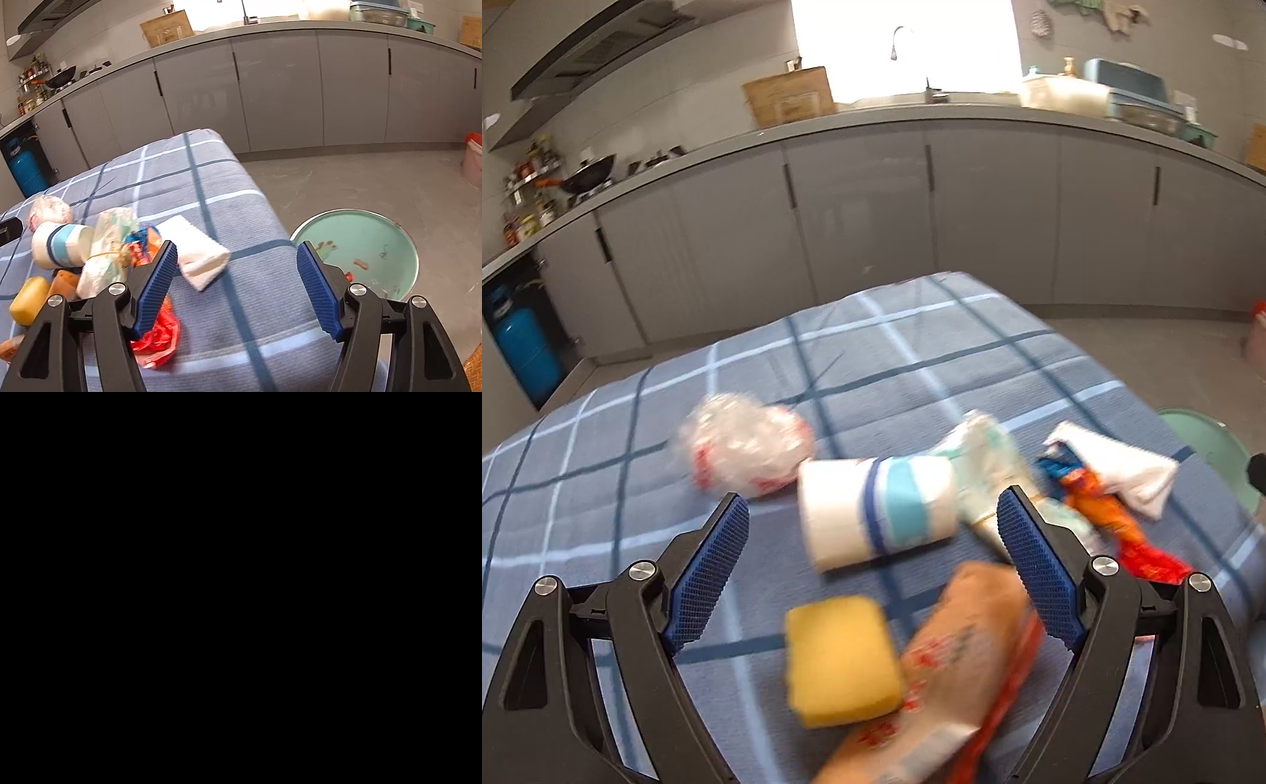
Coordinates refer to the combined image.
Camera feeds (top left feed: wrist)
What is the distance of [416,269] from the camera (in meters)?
0.249

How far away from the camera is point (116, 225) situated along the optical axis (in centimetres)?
24.8

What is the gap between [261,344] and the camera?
5.84 inches

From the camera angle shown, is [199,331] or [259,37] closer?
[199,331]

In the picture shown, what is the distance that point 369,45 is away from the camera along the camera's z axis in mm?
827

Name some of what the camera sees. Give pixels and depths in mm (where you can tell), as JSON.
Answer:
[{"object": "paper cup", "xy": [58, 244], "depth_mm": 208}, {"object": "pink bucket", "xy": [479, 163]}, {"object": "white cloth", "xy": [199, 252], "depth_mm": 212}, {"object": "red wrapper", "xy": [158, 337], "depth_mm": 143}, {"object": "round green bin", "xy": [357, 252], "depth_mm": 419}]

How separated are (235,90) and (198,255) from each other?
1.052 metres

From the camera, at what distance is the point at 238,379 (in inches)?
4.98

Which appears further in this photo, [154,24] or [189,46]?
[154,24]

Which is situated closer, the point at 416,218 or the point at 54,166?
the point at 416,218

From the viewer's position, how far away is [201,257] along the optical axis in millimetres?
206

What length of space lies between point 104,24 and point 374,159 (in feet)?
7.473

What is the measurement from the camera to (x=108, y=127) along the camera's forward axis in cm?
125.4

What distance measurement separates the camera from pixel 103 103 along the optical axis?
3.779 feet

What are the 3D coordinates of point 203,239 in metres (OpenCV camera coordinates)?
(-0.038, 0.044, 0.228)

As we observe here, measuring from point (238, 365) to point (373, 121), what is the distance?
132.7 centimetres

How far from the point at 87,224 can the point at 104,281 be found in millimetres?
192

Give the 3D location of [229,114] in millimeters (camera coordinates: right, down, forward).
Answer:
(-63, -433, 1164)
